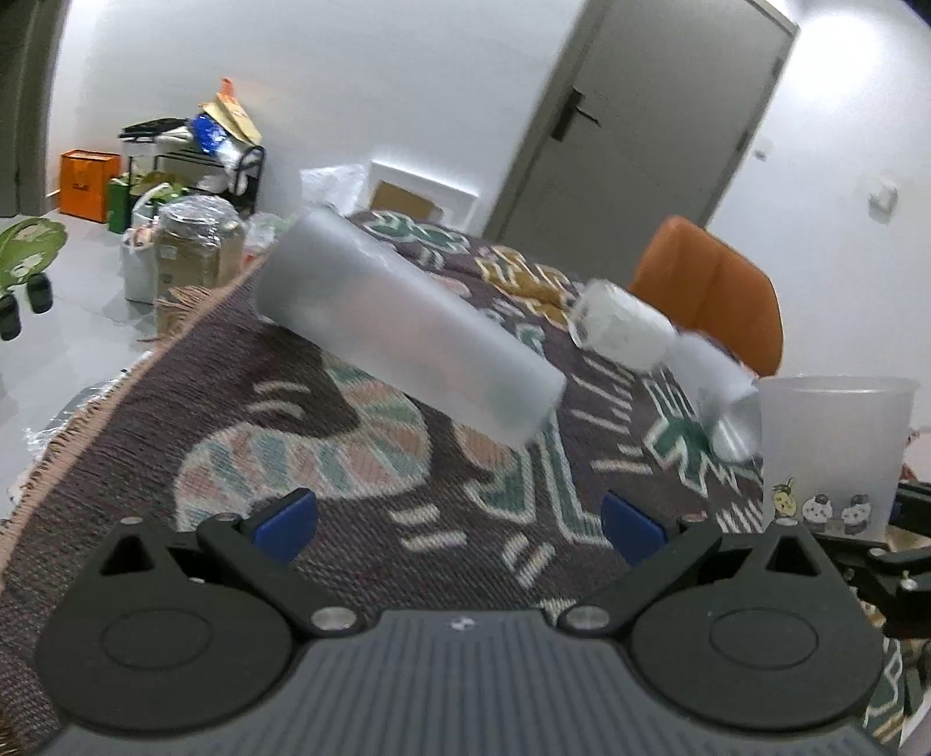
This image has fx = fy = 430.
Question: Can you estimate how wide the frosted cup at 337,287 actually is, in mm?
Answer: 65 millimeters.

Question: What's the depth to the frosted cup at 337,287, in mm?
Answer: 224 millimeters.

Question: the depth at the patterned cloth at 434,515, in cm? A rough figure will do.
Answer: 20 centimeters.

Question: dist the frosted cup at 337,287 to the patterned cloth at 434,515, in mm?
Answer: 130 millimeters.

